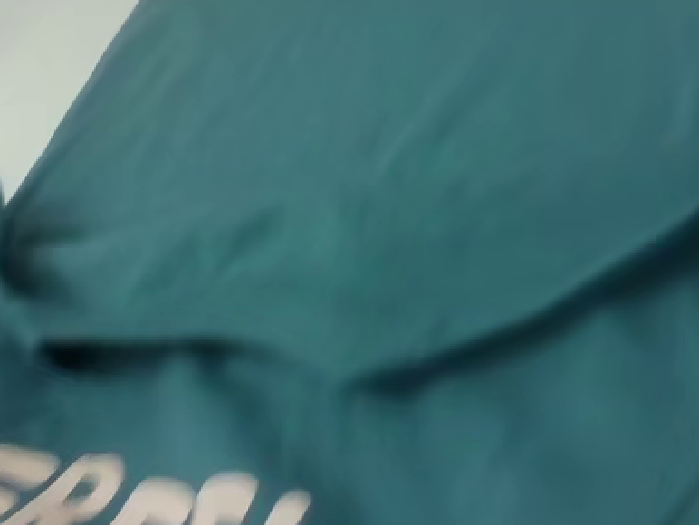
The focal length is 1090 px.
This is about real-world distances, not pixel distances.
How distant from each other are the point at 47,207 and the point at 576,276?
0.337m

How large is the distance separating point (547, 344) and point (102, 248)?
0.256m

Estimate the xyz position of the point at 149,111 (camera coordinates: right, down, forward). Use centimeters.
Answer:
(-10.4, -7.9, 56.8)

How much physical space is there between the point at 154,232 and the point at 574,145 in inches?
8.19

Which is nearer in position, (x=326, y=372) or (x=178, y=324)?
(x=326, y=372)

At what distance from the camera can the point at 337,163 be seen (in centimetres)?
43.2

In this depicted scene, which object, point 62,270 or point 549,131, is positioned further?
point 62,270

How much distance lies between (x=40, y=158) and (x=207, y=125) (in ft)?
0.479

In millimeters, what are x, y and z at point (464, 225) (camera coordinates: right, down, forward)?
(38, -12, 363)

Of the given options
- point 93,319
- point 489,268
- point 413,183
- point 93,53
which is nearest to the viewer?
point 489,268

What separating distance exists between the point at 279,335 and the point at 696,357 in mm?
151

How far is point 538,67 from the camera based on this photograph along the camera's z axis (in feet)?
1.270

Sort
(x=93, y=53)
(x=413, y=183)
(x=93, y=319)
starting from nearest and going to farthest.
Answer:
(x=413, y=183) → (x=93, y=319) → (x=93, y=53)

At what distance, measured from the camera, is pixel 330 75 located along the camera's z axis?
1.571 ft

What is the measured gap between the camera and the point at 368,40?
1.556 ft

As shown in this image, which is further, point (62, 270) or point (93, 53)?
point (93, 53)

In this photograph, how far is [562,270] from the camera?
0.323 metres

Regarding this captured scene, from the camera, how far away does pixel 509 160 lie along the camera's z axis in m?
0.368

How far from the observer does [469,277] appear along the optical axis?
345 millimetres

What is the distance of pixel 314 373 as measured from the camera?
1.187 feet

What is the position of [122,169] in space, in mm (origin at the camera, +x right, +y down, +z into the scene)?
(-114, -47, 547)

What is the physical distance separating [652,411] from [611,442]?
0.043 feet

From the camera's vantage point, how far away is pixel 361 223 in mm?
399
